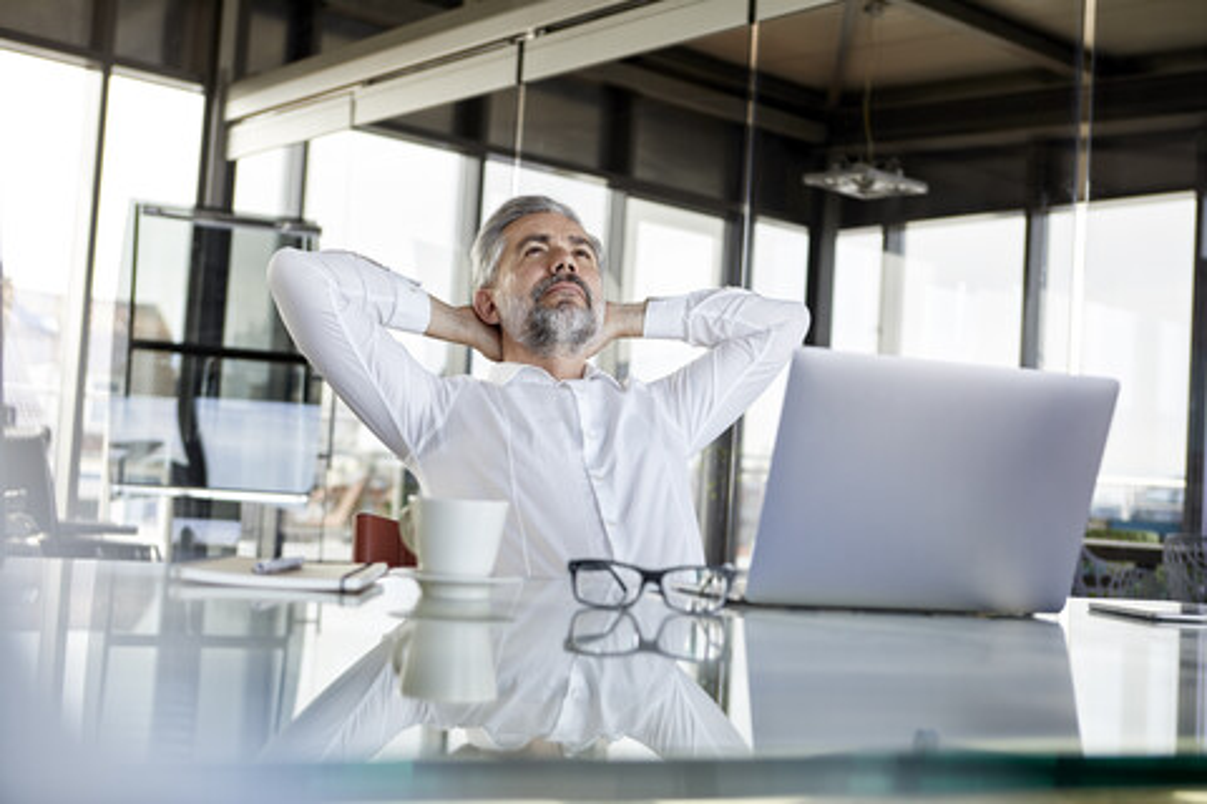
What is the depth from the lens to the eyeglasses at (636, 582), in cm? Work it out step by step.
Edge pixels: (571, 582), (730, 592)
Physical span parallel to the image plane ≈ 17.4 cm
Span in the image = √((730 − 571)² + (592 − 582)²) = 159 px
Focal length ≈ 1390 px
Depth = focal length × physical span ÷ span in the image = 1390 × 17.4 ÷ 159 = 152.1 cm
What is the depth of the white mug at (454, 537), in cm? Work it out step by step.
Edge pixels: (401, 536), (503, 536)
Physical span parallel to the image plane ≈ 10.8 cm
Span in the image = 503 − 401 = 102 px
Depth = focal length × physical span ÷ span in the image = 1390 × 10.8 ÷ 102 = 147.2 cm
